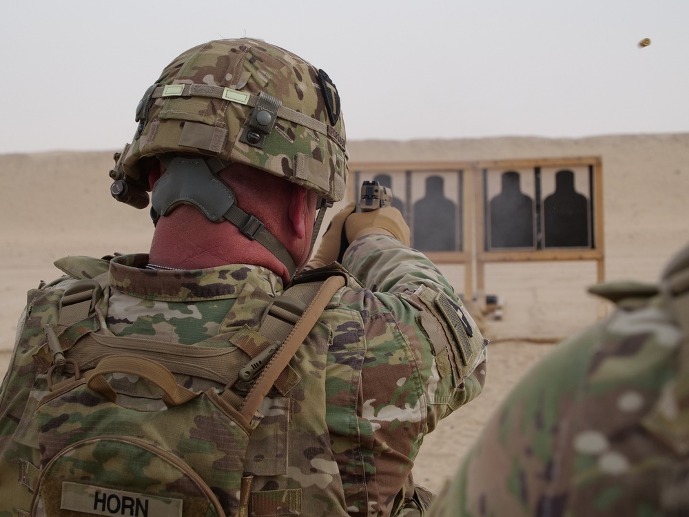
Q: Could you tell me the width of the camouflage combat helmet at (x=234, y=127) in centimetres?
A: Approx. 26.1 centimetres
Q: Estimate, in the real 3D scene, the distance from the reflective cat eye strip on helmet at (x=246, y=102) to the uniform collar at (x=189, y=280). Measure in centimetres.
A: Approx. 22.9 centimetres
